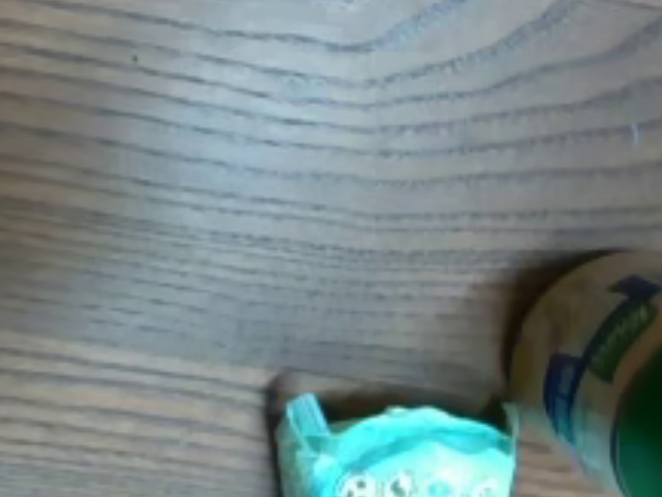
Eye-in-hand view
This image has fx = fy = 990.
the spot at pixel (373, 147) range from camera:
30 cm
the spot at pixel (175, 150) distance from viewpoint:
28 cm
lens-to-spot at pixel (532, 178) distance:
32 cm
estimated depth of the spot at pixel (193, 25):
28 cm
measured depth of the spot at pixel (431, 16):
30 cm
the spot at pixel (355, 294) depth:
31 cm
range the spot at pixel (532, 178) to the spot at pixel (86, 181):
13 cm
